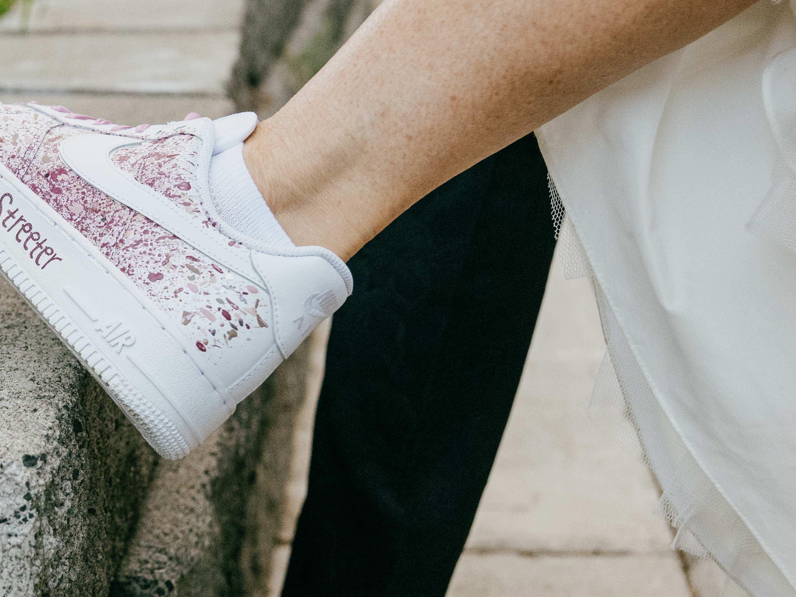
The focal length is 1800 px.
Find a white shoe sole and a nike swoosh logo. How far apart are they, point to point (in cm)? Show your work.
White shoe sole: at (61, 281), depth ≈ 99.1 cm
Nike swoosh logo: at (148, 202), depth ≈ 99.5 cm
Gap across the image ≈ 6.5 cm
Depth gap = 99.5 - 99.1 = 0.4 cm
Distance = √(gap across the image² + depth gap²) = √(6.5² + 0.4²) = 6.5 cm
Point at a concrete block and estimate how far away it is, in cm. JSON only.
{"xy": [125, 11], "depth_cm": 211.2}
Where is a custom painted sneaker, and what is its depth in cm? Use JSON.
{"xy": [116, 246], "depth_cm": 99.4}
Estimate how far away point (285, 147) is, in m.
0.982
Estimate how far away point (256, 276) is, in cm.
97.4
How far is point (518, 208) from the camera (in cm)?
110.4
